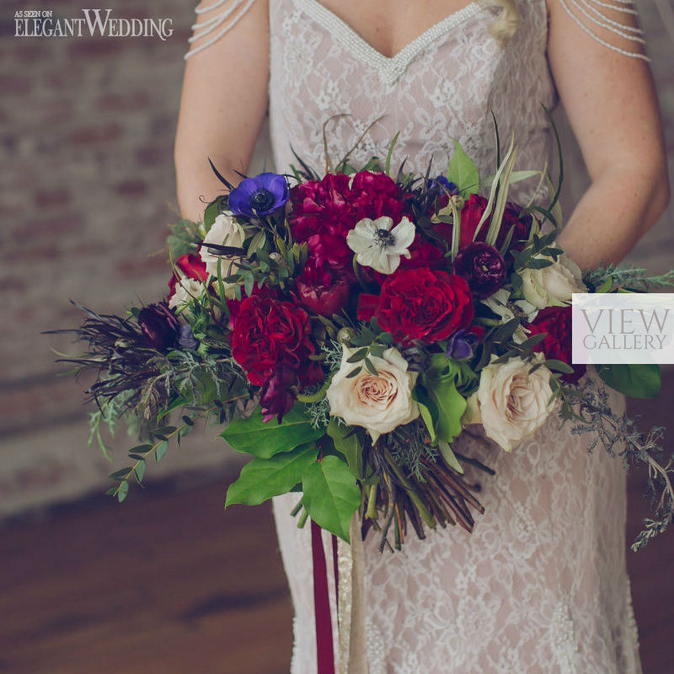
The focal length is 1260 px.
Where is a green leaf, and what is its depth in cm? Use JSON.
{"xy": [270, 433], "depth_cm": 111.6}
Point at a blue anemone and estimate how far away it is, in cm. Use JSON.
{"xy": [259, 195], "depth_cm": 109.5}
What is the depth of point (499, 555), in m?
1.294
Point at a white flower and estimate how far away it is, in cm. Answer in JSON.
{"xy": [512, 400], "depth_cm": 107.4}
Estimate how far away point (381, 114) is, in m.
1.353
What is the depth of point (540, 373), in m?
1.078
